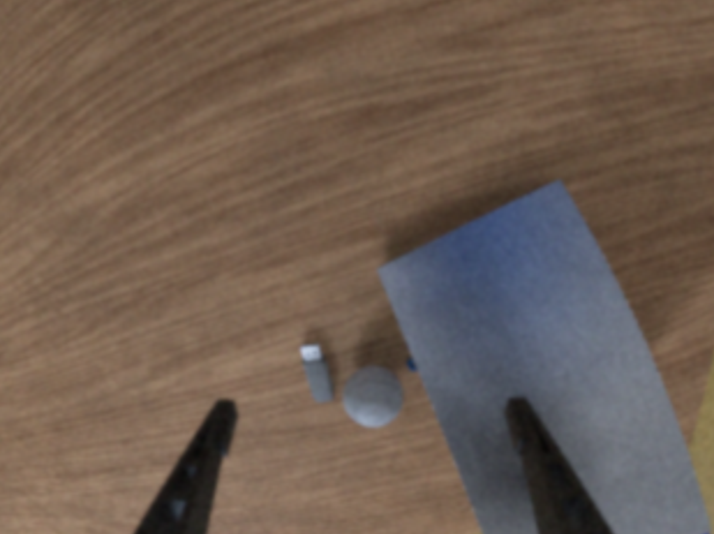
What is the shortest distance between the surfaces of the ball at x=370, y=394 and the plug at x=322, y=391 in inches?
0.4

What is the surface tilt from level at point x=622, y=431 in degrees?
47

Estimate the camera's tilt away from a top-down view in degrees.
28

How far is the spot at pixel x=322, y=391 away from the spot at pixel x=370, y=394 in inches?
1.9

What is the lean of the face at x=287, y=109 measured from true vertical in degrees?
90

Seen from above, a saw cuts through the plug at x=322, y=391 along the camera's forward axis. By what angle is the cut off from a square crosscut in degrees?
81

